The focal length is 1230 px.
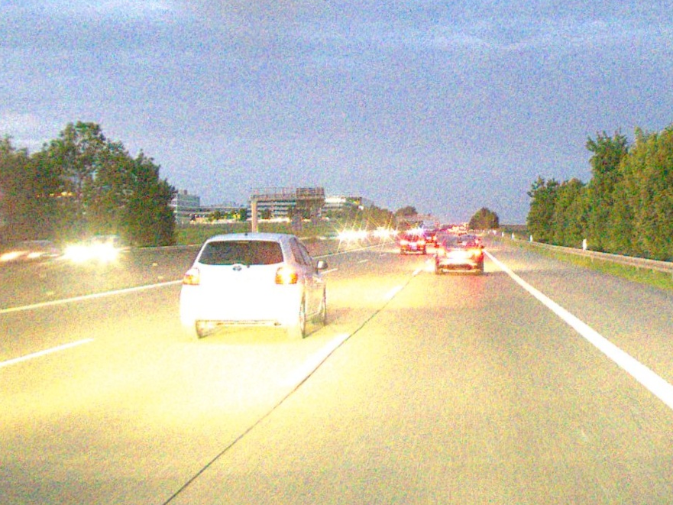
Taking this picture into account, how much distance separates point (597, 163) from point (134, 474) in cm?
7130

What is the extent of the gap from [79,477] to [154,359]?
7782mm

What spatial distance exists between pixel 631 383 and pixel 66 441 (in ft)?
19.7

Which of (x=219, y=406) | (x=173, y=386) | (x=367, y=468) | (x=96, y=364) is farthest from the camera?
(x=96, y=364)

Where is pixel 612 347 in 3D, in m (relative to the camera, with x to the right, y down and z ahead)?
(3.82, 1.27, 16.87)

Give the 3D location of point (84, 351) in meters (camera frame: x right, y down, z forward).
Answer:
(-3.33, 1.25, 17.06)

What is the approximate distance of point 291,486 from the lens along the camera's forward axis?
25.1 ft

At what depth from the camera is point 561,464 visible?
823cm

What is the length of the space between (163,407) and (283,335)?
5.34 meters

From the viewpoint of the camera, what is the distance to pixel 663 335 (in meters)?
18.8

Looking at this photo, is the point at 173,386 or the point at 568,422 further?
the point at 173,386

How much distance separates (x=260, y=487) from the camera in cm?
761

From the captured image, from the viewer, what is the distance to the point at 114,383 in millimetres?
13325

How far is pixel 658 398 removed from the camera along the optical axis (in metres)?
11.5

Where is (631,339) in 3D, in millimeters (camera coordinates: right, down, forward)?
(4380, 1249, 18032)

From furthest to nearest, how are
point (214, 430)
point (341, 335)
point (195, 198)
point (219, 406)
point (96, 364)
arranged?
point (341, 335) → point (195, 198) → point (96, 364) → point (219, 406) → point (214, 430)

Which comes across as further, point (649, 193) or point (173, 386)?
point (649, 193)

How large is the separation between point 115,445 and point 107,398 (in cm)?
273

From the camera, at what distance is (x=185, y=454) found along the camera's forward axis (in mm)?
8919

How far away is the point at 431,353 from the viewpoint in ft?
53.4

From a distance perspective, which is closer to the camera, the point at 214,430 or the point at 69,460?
the point at 69,460

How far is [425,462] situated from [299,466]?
0.87 m

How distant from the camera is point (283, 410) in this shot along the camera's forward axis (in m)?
11.0
